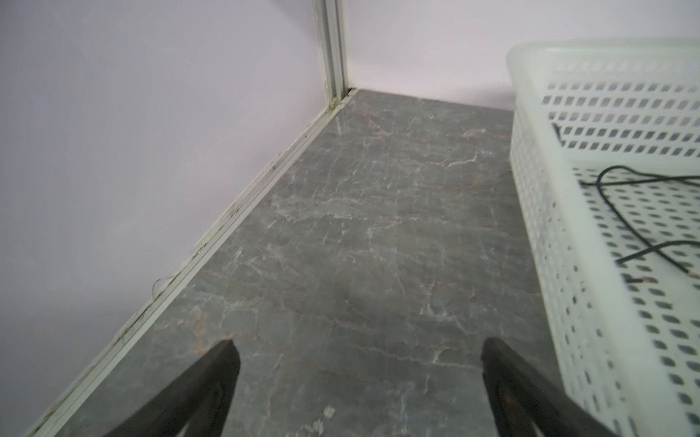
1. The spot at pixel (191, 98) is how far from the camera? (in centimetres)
24.5 centimetres.
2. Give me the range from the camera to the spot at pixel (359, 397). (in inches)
6.4 inches.
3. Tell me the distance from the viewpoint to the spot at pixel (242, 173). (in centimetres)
33.0 centimetres.
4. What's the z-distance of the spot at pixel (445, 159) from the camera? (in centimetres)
29.9 centimetres.
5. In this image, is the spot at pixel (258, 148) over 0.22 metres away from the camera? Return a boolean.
True
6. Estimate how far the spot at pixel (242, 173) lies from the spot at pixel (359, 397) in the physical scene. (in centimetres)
28.0 centimetres.
